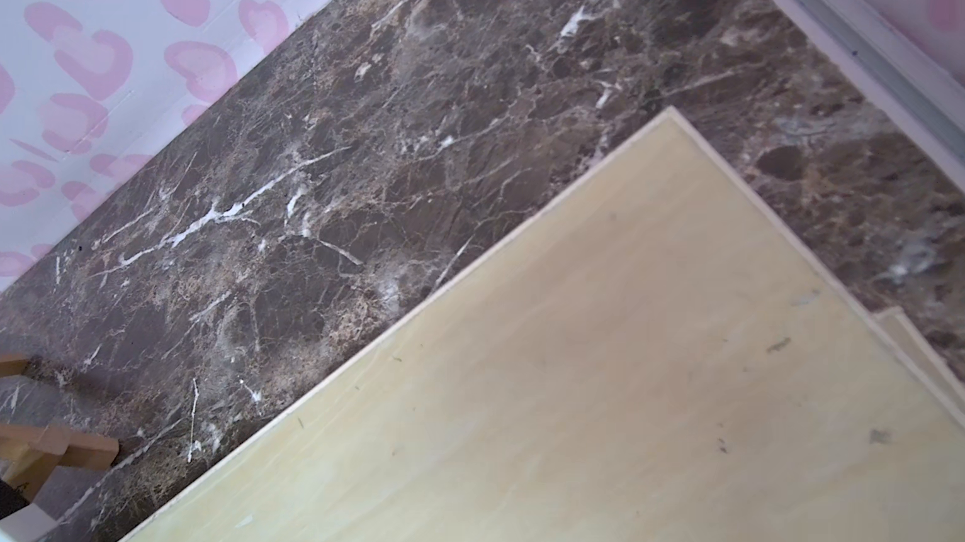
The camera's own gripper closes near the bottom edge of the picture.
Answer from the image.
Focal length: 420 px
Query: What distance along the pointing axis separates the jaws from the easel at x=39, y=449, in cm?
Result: 14.3
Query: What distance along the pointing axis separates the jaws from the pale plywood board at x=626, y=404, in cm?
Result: 7.9
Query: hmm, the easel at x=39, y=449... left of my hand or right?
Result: left
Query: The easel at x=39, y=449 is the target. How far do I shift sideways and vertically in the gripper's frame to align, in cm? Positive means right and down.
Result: -28.1, 12.1
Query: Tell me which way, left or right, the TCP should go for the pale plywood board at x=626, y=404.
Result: right
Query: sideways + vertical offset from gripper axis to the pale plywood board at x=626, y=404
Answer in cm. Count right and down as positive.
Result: 6.9, 3.0
